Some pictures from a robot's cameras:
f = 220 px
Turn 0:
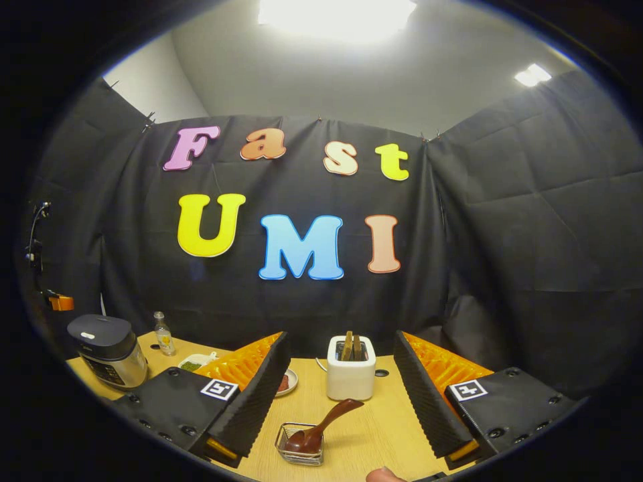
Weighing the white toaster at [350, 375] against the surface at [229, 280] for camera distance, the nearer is the white toaster at [350, 375].
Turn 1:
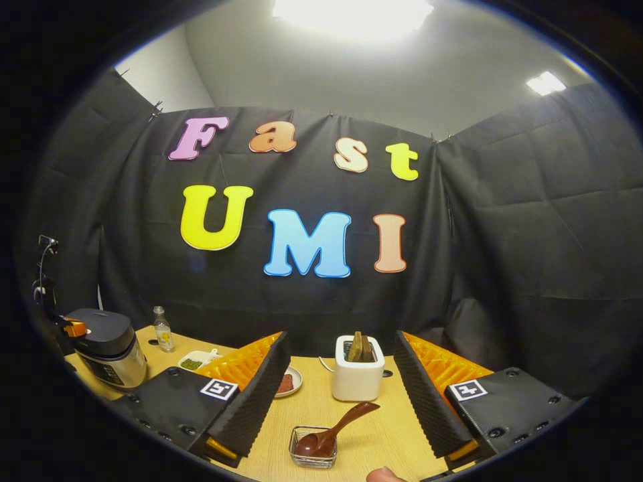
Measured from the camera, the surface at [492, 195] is 71.3 centimeters away.
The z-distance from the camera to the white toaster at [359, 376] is 42.0 centimeters.
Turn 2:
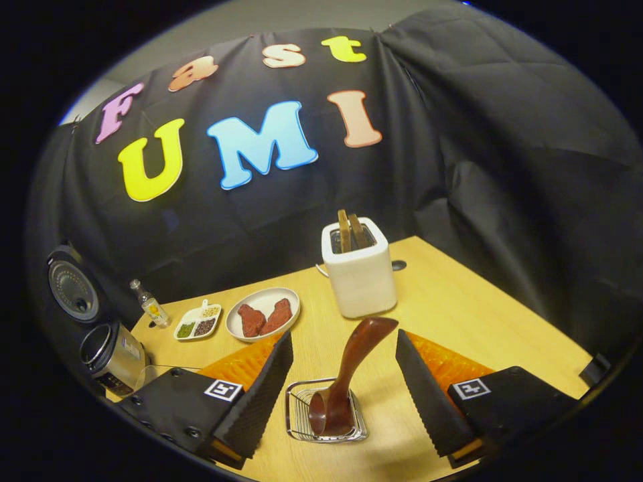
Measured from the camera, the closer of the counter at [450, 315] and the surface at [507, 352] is the surface at [507, 352].
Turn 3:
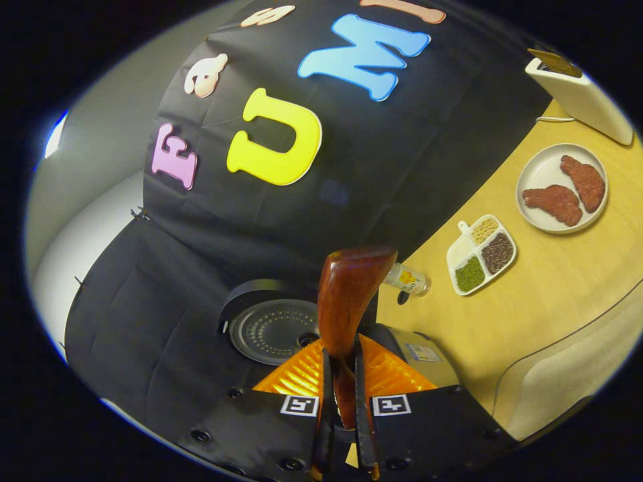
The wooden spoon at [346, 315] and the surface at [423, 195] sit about 60.5 centimeters from each other.
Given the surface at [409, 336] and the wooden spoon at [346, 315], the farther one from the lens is the surface at [409, 336].
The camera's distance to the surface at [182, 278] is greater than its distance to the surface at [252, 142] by 26.5 centimeters.
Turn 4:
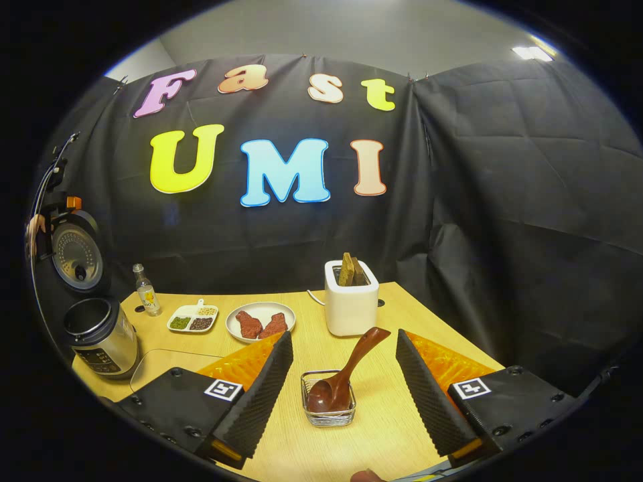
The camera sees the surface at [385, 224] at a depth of 100.5 centimeters.
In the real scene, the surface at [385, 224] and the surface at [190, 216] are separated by 89.1 centimeters, point to point.
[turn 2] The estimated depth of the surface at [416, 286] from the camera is 45.5 centimeters.
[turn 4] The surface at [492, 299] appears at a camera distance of 65.2 centimeters.
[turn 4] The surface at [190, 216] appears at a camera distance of 75.3 centimeters.
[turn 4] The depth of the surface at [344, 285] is 51.5 centimeters.
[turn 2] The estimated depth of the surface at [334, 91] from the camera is 67.5 centimeters.
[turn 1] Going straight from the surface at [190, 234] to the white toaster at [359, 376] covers 89.3 centimeters.
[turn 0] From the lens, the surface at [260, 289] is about 89.5 centimeters away.
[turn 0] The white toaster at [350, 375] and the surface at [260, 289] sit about 59.1 centimeters from each other.
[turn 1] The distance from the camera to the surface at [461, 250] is 89.8 centimeters.
